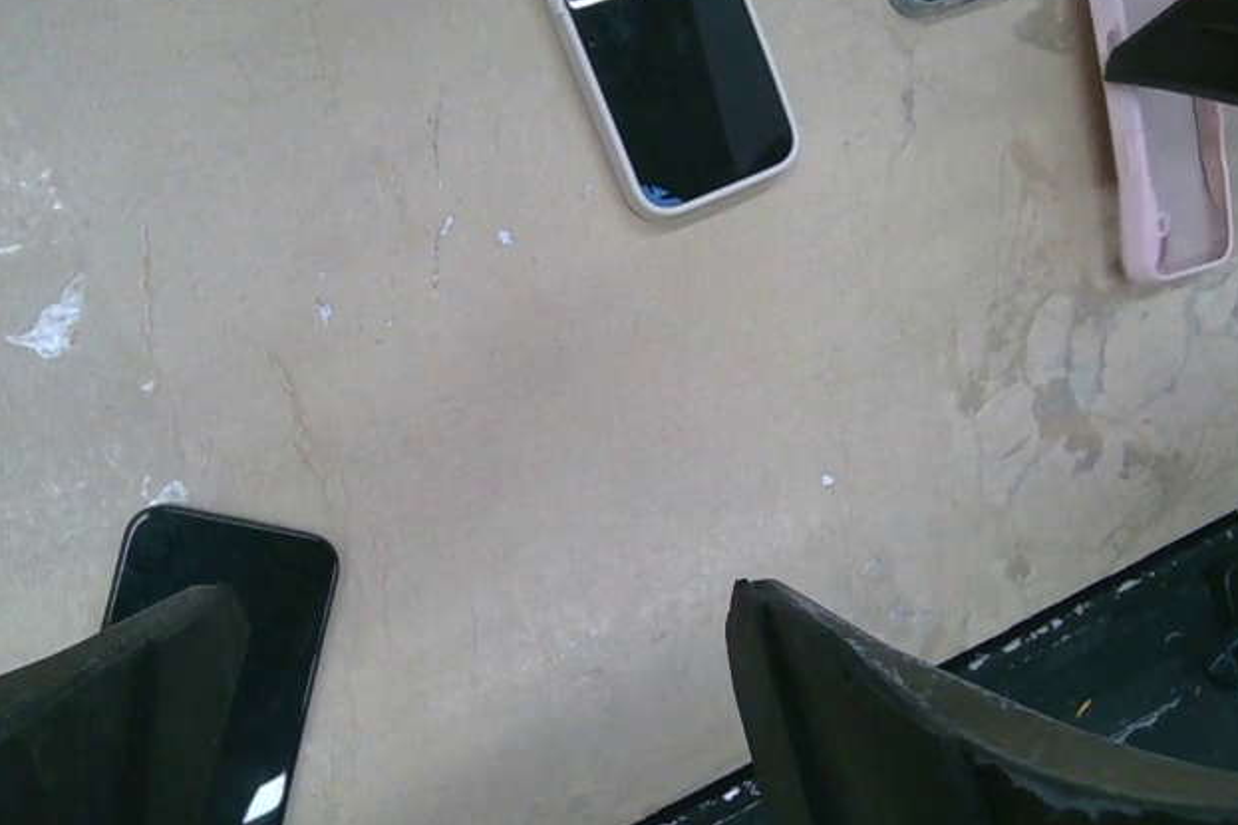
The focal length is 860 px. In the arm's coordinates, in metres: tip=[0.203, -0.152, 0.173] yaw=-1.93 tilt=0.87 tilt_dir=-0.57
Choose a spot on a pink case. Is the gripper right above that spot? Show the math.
Pink case: at (1165, 124)
Where the gripper would land: (395, 528)
Gap right in the image ≈ 0.351 m
Gap up in the image ≈ 0.184 m
Image right, in the arm's axes = (cos(yaw), sin(yaw)) = (cos(-1.93), sin(-1.93)) = (-0.352, -0.936)
Image up, in the arm's axes = (-sin(yaw), cos(yaw)) = (0.936, -0.352)
Move = gap right × image right + gap up × image up = 0.351 × (-0.352, -0.936) + 0.184 × (0.936, -0.352) = (0.049, -0.393) m
New position = tip + move = (0.203, -0.152) + (0.049, -0.393) = (0.252, -0.545) m
Length of the move = √(0.049² + (-0.393)²) = 0.396 m
Lined up (within 0.02 m)? 0.396 ≥ 0.02, so no
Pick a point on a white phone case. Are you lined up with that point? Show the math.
White phone case: at (662, 213)
Where the gripper would land: (395, 528)
Gap right in the image ≈ 0.096 m
Gap up in the image ≈ 0.117 m
Image right, in the arm's axes = (cos(yaw), sin(yaw)) = (cos(-1.93), sin(-1.93)) = (-0.352, -0.936)
Image up, in the arm's axes = (-sin(yaw), cos(yaw)) = (0.936, -0.352)
Move = gap right × image right + gap up × image up = 0.096 × (-0.352, -0.936) + 0.117 × (0.936, -0.352) = (0.076, -0.131) m
New position = tip + move = (0.203, -0.152) + (0.076, -0.131) = (0.279, -0.283) m
Length of the move = √(0.076² + (-0.131)²) = 0.151 m
Lined up (within 0.02 m)? 0.151 ≥ 0.02, so no
